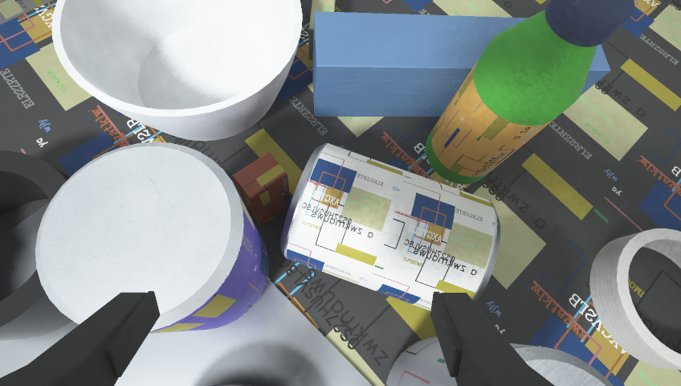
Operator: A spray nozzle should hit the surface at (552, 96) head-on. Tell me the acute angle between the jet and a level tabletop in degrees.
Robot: 26 deg
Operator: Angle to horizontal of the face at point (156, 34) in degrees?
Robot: 70 deg
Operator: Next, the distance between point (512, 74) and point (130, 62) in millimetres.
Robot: 264mm
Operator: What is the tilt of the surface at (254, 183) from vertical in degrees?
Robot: 90 deg
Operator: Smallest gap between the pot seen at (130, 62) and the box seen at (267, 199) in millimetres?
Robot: 34mm
